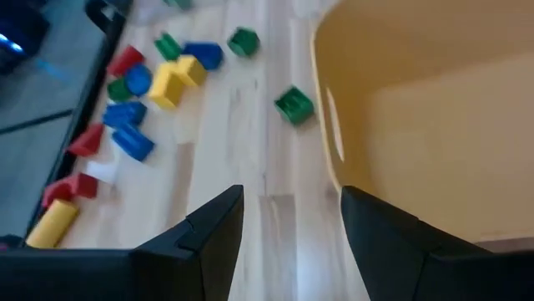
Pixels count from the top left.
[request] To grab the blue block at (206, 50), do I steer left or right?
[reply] left
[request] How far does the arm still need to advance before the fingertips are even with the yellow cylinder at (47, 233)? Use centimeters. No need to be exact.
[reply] 19
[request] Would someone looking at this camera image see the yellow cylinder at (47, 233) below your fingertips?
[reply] yes
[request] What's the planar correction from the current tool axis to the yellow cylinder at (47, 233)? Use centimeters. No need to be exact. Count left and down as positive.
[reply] 30, 16
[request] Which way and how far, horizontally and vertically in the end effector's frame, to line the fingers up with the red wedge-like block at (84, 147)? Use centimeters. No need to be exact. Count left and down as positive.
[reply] 29, 7
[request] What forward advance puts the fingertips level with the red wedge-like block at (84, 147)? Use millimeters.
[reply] 280
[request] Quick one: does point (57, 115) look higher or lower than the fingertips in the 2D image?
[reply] higher
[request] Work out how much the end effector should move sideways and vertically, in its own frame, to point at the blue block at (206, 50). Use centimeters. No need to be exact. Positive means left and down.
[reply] 10, -6
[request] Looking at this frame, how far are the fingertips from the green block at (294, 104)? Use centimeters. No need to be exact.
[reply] 21
